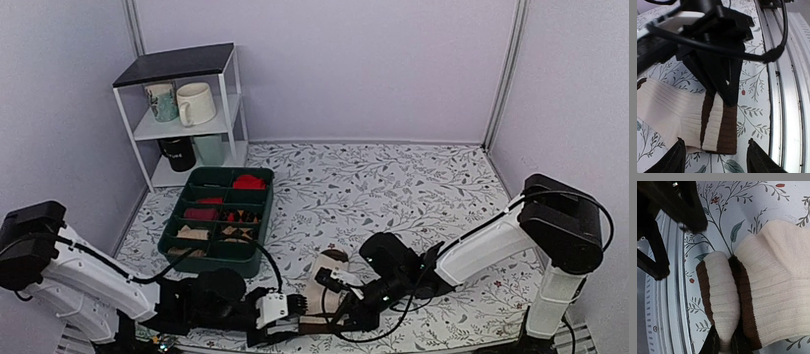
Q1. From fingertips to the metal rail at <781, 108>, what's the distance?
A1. 0.106 metres.

